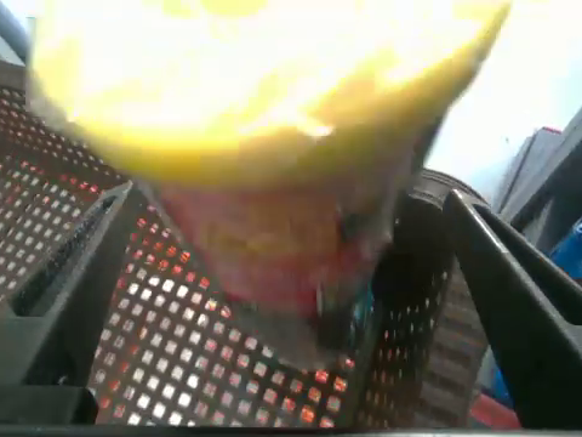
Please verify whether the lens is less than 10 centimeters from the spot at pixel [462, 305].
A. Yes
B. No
B

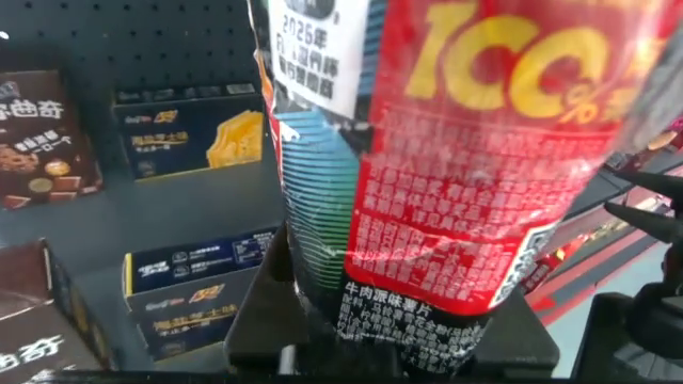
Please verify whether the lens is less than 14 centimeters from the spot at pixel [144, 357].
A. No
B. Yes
A

